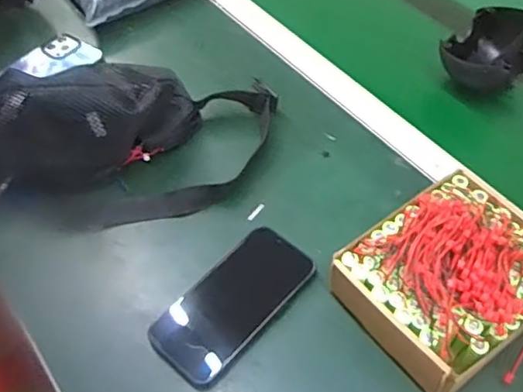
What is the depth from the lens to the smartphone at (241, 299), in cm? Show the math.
Edges: (289, 241), (172, 368)
Physical size across the line of sight: about 14.9 cm
Apparent size = sqrt((289 - 172)^2 + (368 - 241)^2) = 173 px
Focal length: about 580 px
Distance = focal length * physical size / apparent size = 580 * 14.9 / 173 = 50.0 cm
